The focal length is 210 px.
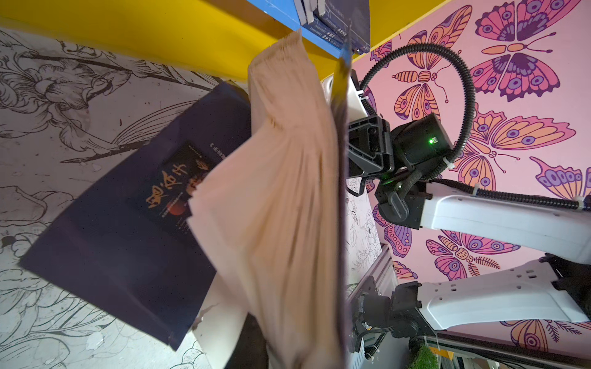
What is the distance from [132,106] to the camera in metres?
0.24

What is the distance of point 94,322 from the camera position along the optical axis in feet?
0.60

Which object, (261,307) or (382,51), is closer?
(261,307)

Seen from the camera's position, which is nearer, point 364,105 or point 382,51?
point 364,105

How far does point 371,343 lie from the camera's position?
511mm

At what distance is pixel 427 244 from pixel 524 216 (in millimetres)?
466

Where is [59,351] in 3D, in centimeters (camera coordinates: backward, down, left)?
(-16.4, 12.8, 17.8)

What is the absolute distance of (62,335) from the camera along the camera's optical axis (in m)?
0.17

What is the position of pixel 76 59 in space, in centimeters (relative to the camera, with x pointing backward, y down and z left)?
(-21.1, -11.5, 21.2)

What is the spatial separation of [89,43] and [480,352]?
3.394 ft

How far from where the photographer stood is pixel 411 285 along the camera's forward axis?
1.415 feet

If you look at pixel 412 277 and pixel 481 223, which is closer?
pixel 481 223

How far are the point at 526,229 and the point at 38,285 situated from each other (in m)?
0.52

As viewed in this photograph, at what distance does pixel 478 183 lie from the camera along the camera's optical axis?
577mm

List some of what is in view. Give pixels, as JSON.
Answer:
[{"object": "pages", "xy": [281, 191]}]

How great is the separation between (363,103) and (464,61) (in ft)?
1.64

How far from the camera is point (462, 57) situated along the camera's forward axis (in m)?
0.56

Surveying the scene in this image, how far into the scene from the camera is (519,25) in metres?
0.49
